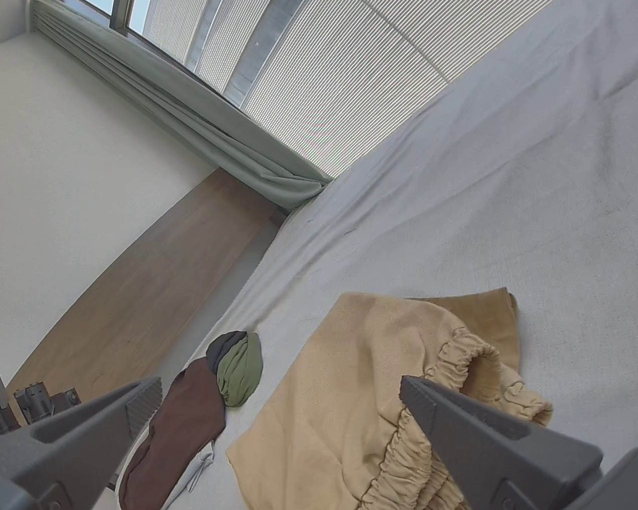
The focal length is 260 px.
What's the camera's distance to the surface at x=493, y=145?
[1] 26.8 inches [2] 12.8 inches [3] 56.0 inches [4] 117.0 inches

[2] 12.8 inches

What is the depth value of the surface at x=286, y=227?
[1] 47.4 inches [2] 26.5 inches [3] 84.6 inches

[1] 47.4 inches

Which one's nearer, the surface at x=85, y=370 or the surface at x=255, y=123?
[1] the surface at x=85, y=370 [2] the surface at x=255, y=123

[1] the surface at x=85, y=370

